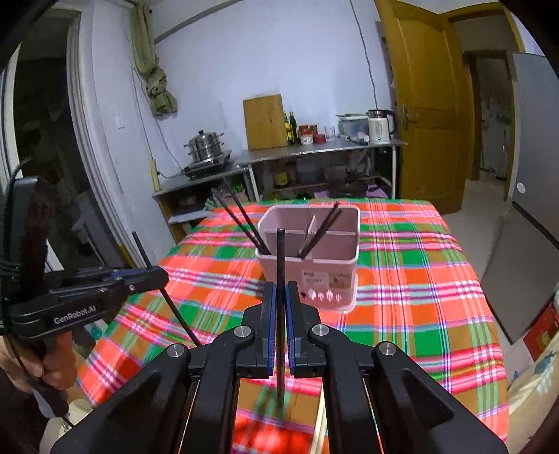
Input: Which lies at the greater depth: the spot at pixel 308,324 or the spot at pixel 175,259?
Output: The spot at pixel 175,259, it's more distant.
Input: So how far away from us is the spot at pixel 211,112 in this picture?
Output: Roughly 152 centimeters.
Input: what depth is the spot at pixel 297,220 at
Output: Around 36 centimeters.
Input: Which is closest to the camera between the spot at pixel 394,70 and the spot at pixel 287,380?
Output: The spot at pixel 287,380 is nearer.
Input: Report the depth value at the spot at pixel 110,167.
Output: The depth is 96 centimeters.
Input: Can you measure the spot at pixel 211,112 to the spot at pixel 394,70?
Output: 147 centimeters
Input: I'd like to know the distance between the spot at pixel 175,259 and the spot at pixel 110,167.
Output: It comes to 99 centimeters.
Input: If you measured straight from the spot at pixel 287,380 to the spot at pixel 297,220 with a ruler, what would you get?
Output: My estimate is 25 centimeters.
